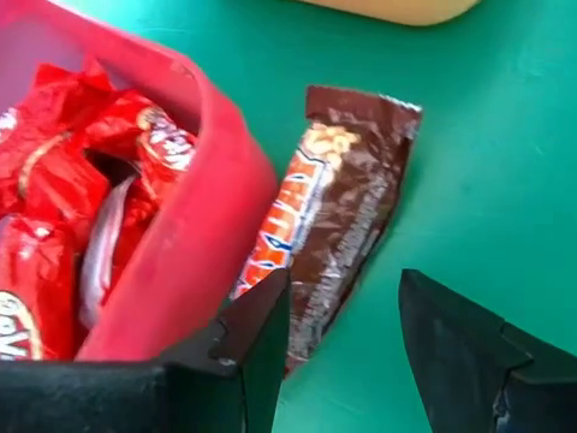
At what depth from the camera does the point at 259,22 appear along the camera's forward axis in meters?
0.17

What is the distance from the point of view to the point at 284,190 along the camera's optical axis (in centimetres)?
12.4

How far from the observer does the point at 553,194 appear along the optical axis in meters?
0.12

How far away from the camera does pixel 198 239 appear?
0.11m

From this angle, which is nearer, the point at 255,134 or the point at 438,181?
the point at 438,181

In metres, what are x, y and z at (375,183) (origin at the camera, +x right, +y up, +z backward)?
(0.027, 0.010, -0.119)

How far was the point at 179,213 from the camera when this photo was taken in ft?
0.31

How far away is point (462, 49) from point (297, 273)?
10.0cm

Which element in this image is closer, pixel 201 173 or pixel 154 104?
pixel 201 173

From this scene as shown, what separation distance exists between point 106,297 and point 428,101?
0.446 feet

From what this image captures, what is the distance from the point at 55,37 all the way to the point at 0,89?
3.1 cm

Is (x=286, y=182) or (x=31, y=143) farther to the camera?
(x=31, y=143)

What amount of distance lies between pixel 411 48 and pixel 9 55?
0.514 ft

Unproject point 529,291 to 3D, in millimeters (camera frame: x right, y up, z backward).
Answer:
(76, -24, -120)

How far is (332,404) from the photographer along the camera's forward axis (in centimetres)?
13.6

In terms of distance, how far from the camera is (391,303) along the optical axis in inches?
5.28

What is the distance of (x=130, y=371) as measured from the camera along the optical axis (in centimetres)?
3.6

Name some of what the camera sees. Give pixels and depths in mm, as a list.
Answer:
- red tray (212, 217): 109 mm
- brown bar (331, 217): 120 mm
